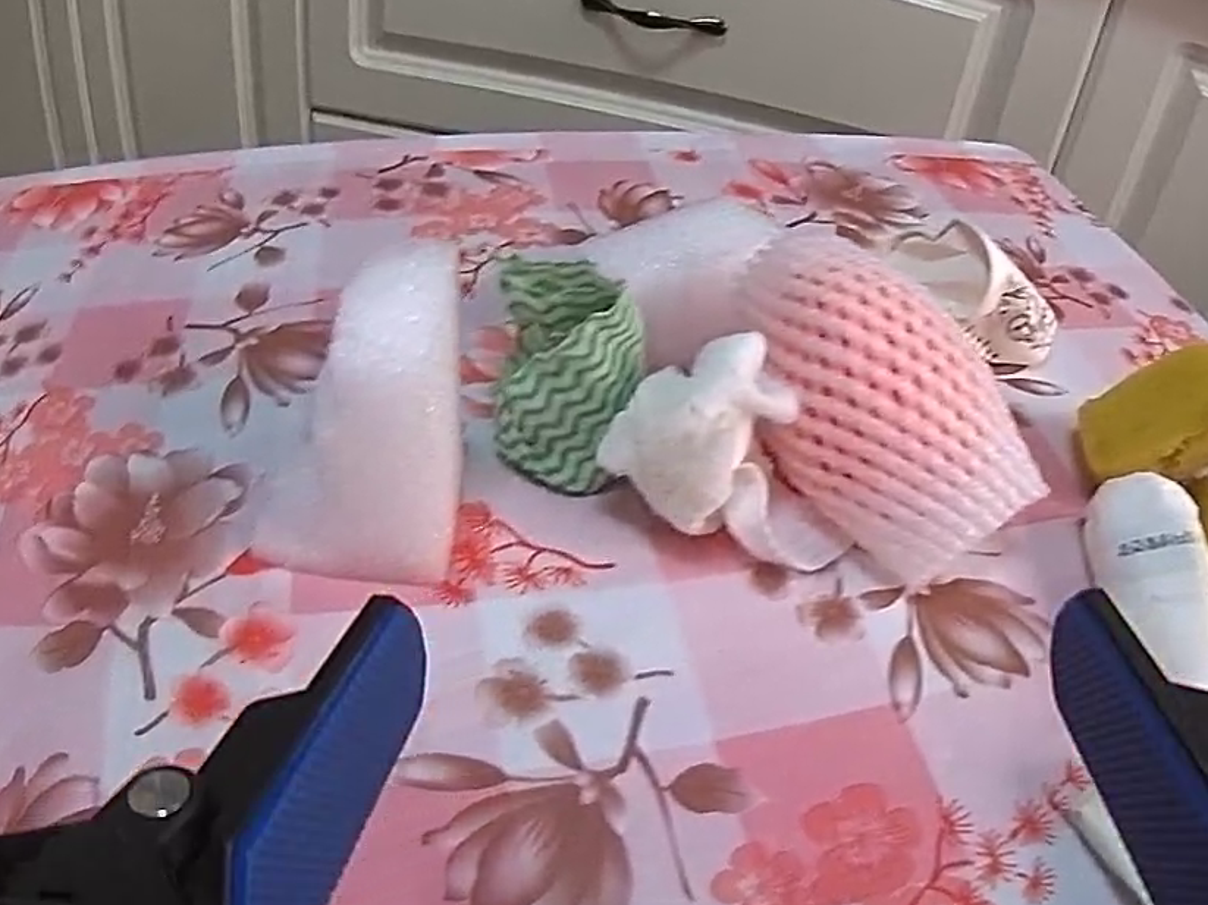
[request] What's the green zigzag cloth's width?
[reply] approximately 44 mm
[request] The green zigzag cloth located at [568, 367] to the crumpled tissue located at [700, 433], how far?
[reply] approximately 45 mm
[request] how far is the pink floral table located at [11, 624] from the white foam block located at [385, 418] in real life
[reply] approximately 150 mm
